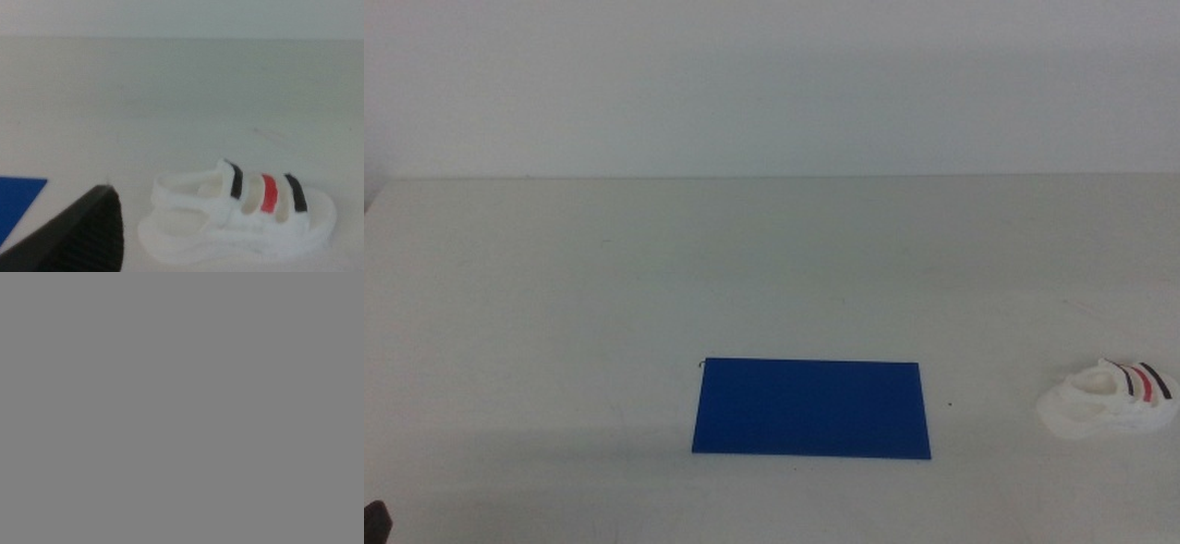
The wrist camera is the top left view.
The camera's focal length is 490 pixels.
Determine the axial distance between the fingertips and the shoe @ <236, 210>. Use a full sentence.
Only counting the approach direction, the shoe @ <236, 210> is forward of the fingertip plane by 16.8 cm.

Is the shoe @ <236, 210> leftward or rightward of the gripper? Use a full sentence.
In this image, the shoe @ <236, 210> sits on the gripper's left.

